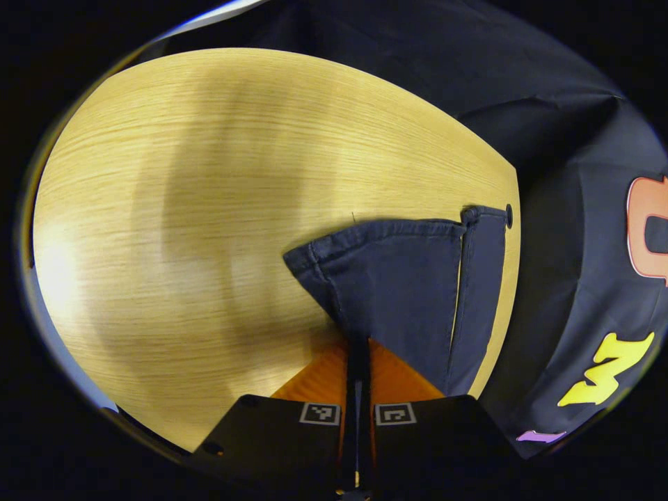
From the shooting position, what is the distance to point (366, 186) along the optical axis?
14.3 centimetres

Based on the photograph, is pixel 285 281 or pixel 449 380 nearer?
pixel 285 281

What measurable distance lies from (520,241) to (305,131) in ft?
1.759

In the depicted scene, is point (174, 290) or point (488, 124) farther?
point (488, 124)

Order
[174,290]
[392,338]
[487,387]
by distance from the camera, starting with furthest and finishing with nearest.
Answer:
[487,387]
[392,338]
[174,290]

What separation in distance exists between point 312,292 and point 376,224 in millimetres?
64

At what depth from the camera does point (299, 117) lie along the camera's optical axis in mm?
113

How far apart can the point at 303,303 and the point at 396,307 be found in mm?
77

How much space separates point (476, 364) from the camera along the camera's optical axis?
11.64 inches

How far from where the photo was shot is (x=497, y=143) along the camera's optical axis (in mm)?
403

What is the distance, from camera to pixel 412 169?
0.543 feet

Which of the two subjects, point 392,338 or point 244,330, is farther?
point 392,338

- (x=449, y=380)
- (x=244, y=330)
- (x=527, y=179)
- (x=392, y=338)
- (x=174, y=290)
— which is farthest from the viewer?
(x=527, y=179)

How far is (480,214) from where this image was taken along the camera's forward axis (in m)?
0.222

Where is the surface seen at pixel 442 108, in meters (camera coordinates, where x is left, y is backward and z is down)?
(-0.276, -0.438, -0.448)

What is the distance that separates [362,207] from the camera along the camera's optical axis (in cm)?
14.3

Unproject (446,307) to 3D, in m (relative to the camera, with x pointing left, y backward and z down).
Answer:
(-0.113, -0.200, 0.066)

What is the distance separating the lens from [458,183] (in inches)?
8.15

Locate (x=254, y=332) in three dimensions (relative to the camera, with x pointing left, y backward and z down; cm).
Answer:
(4.6, -11.1, 5.1)

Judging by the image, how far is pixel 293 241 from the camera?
121 millimetres

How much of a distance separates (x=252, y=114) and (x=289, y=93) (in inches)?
1.22

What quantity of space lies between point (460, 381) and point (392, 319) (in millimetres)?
277

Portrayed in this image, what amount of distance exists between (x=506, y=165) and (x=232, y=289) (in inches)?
20.03
